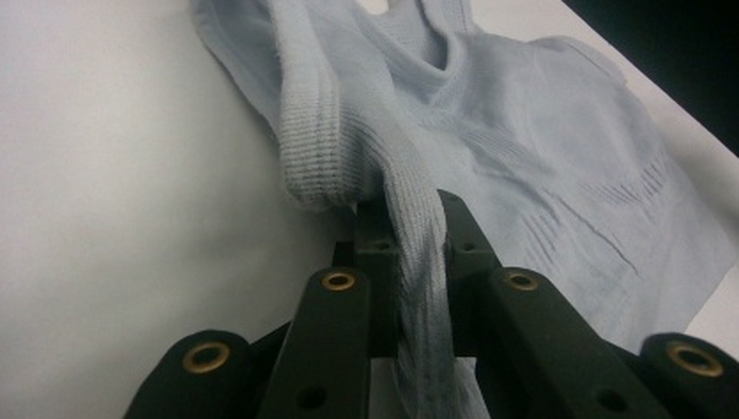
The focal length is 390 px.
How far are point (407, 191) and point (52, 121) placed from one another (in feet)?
0.485

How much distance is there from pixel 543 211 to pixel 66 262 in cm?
20.0

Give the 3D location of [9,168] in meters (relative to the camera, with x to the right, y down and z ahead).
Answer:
(-0.126, -0.014, 0.135)

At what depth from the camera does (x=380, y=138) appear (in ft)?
0.323

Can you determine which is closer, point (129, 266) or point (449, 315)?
point (449, 315)

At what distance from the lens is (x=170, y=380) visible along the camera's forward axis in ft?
0.180

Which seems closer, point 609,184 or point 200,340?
point 200,340

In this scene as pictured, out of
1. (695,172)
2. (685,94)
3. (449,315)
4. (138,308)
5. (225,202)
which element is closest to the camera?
(449,315)

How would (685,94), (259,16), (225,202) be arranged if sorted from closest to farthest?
1. (225,202)
2. (259,16)
3. (685,94)

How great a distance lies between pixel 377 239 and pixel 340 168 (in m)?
0.025

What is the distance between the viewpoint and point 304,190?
104 millimetres

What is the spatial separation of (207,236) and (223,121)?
0.197 feet

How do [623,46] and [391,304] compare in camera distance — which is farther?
[623,46]

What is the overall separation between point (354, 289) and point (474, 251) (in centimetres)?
2.7

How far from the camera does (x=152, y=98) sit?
17.1cm

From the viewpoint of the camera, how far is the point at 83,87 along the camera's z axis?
16.2cm

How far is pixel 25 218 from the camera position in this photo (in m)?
0.128

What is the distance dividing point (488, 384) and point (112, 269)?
0.407 ft

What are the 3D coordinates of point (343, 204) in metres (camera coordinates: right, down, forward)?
(-0.007, -0.002, 0.112)

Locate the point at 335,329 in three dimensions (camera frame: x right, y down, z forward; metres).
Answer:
(-0.005, 0.019, 0.061)

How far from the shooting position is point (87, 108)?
157 millimetres

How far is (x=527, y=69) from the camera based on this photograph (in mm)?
236

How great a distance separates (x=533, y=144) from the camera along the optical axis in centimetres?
21.2
